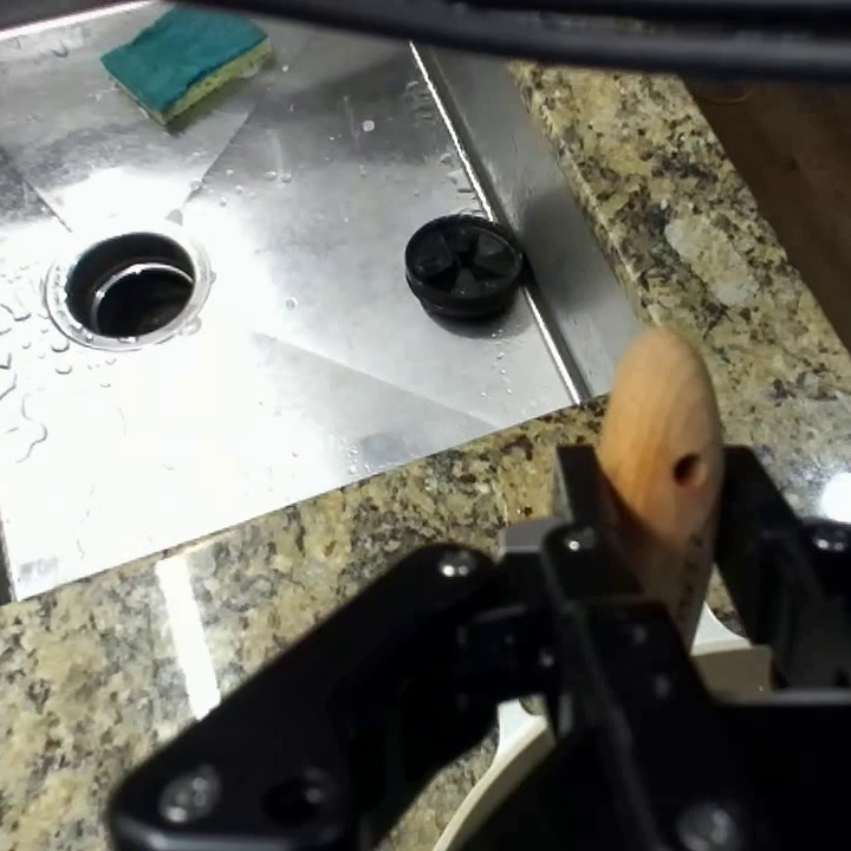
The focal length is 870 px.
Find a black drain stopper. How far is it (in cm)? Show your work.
Position in the image: (466, 267)
Edges: (407, 280), (525, 257)
Size in pixels = √((525 - 407)² + (280 - 257)²) = 120 px
Actual size ≈ 8.7 cm
Depth = focal length · actual size / size in pixels = 870 · 8.7 / 120 = 63.1 cm
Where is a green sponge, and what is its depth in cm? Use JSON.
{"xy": [181, 60], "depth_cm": 67.7}
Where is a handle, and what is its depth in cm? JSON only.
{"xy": [658, 413], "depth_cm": 15.2}
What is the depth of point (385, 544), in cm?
39.9
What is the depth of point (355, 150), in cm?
68.3
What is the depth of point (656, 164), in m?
0.495
